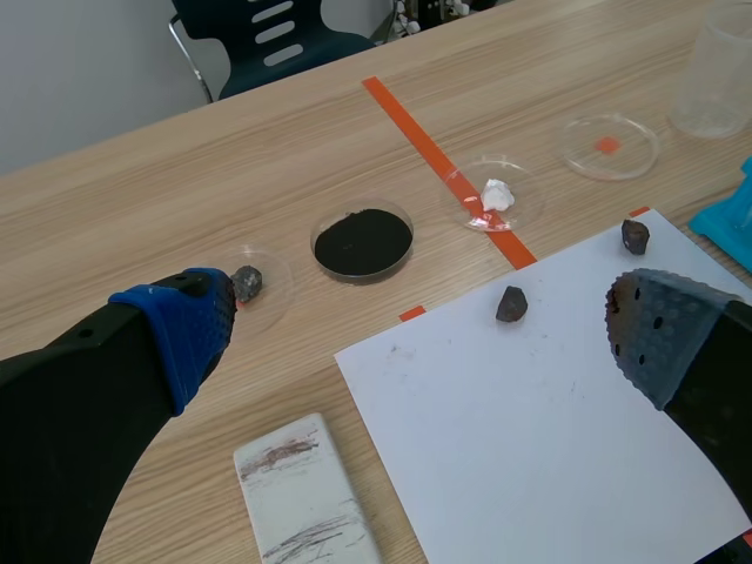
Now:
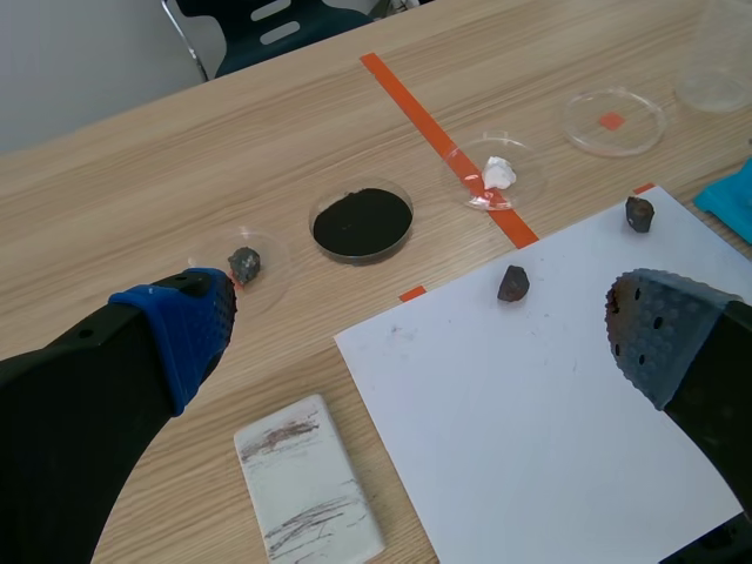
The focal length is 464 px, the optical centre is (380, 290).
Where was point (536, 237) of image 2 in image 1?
[534, 259]
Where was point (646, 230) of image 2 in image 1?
[642, 253]
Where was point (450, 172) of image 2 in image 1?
[450, 193]
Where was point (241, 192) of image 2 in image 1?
[244, 211]
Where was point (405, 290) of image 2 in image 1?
[405, 310]
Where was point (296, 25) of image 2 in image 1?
[299, 48]
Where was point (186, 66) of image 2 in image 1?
[191, 87]
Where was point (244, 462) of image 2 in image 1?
[244, 480]
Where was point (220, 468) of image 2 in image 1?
[219, 486]
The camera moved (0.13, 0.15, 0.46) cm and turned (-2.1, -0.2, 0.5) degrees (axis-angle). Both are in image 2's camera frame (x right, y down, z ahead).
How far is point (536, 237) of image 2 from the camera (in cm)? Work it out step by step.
Match in image 1: (534, 259)
Lens distortion: small
With the camera's turn undone = (534, 259) rotated by (2.1, 0.2, -0.5) degrees = (536, 240)
Parallax in y = 240 − 237 = 3 px, too small to triangulate
Estimated depth ≈ 36.8 cm
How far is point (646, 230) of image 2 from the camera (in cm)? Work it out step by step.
Match in image 1: (642, 253)
Lens distortion: small
With the camera's turn undone = (642, 253) rotated by (2.1, 0.2, -0.5) degrees = (645, 233)
Parallax in y = 233 − 230 = 3 px, too small to triangulate
Estimated depth ≈ 35.7 cm
